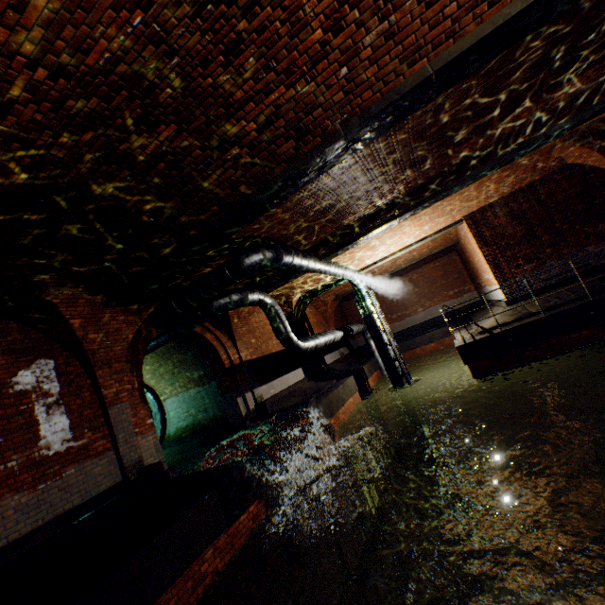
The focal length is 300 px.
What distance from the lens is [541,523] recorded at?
8.34 metres

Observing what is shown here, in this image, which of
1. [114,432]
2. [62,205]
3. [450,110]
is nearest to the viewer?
[62,205]

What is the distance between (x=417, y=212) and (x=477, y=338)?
15.8ft

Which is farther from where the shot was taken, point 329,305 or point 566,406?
point 329,305

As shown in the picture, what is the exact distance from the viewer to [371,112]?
410 centimetres

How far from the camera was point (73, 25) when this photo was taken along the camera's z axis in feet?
7.90

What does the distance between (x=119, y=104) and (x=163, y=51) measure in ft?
2.39

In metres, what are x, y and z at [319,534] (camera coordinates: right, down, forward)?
(0.44, 6.15, 8.02)

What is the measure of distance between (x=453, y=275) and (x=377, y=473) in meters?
14.9

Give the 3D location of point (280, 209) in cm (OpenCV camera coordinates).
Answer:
(-46, -192, 623)

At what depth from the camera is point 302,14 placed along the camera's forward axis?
2.97 m

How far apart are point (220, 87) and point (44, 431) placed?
6.78 metres

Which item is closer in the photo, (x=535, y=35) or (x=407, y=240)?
(x=535, y=35)

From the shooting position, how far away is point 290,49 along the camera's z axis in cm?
323

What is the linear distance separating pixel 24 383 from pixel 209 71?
21.4 feet

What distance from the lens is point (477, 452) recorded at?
42.5 feet

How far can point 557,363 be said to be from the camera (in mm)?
9359

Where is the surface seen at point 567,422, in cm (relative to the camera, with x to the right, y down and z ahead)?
(813, 367, 927)

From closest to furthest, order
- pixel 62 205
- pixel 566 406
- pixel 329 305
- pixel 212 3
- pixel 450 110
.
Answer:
1. pixel 212 3
2. pixel 62 205
3. pixel 450 110
4. pixel 566 406
5. pixel 329 305

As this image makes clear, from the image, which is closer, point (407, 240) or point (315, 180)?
point (315, 180)

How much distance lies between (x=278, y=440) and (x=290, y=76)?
8696 millimetres

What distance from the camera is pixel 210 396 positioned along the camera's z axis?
1197 centimetres

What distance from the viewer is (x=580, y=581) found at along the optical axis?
22.3ft
